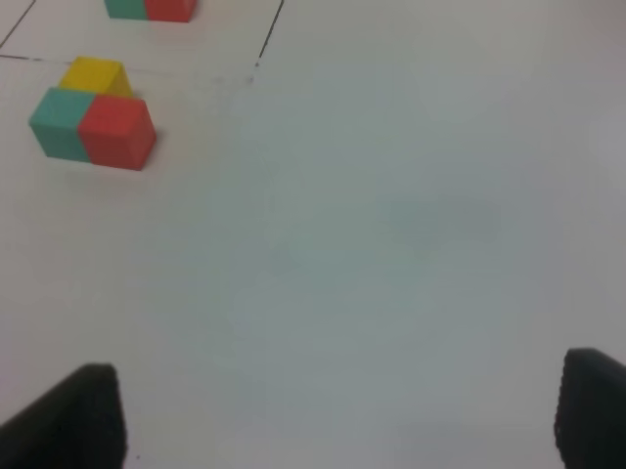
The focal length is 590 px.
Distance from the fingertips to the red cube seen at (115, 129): 0.355 m.
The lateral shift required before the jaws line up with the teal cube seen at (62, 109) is 0.186 m to the left.
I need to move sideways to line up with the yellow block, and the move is 0.171 m to the left.
